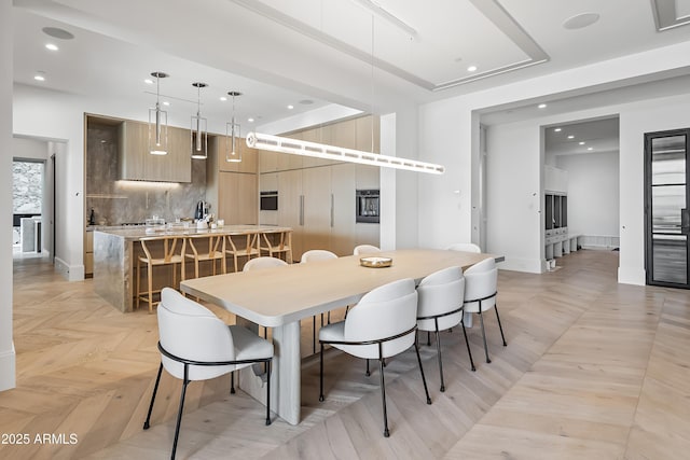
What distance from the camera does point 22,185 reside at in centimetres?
1027

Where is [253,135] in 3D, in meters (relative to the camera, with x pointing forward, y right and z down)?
(2.47, -0.59, -0.62)

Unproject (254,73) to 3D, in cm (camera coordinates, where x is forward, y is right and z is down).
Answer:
(397, -94, -164)

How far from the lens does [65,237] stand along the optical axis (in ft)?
21.2

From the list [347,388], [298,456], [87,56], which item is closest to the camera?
[298,456]

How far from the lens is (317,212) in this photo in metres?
7.36

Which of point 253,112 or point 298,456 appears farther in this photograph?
point 253,112

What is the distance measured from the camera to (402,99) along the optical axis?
5770 millimetres

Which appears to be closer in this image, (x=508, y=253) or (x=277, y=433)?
(x=277, y=433)

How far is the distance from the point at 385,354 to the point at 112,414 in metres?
1.60

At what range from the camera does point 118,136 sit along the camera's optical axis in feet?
23.2

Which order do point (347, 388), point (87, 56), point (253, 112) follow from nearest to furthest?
point (347, 388)
point (87, 56)
point (253, 112)

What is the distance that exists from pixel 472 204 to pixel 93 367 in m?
4.91

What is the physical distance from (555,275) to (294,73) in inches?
219

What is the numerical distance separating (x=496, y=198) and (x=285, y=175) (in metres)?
4.38

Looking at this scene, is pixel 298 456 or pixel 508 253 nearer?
pixel 298 456

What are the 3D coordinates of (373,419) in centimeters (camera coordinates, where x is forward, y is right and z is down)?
(213, 16, 107)

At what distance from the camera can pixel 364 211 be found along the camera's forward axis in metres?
6.52

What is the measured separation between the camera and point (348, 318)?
2078 millimetres

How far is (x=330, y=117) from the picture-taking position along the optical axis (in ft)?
22.3

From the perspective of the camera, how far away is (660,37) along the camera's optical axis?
12.7 ft

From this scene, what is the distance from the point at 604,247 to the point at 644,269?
6.15 meters

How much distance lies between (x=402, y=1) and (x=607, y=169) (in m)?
10.7
